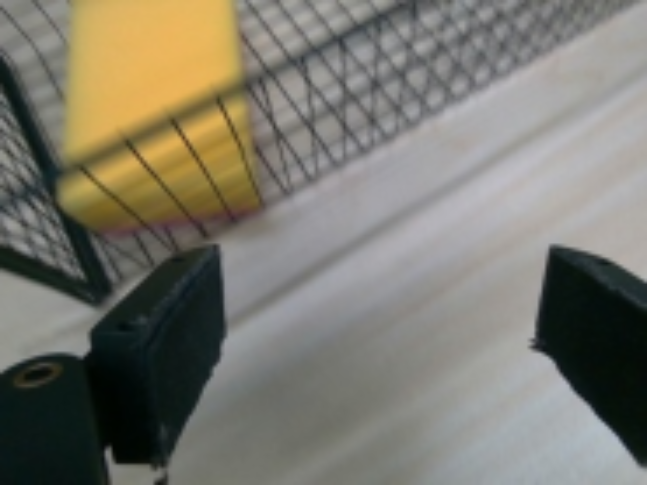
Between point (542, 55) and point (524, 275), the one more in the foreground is point (524, 275).
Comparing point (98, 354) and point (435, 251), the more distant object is point (435, 251).
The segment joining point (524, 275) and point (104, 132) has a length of 6.8 inches.
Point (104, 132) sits 6.5 inches from the camera.
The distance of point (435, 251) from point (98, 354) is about 5.6 inches.
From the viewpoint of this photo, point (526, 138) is 7.8 inches away.
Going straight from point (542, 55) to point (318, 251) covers 5.9 inches.
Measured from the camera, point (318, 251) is 7.3 inches away.
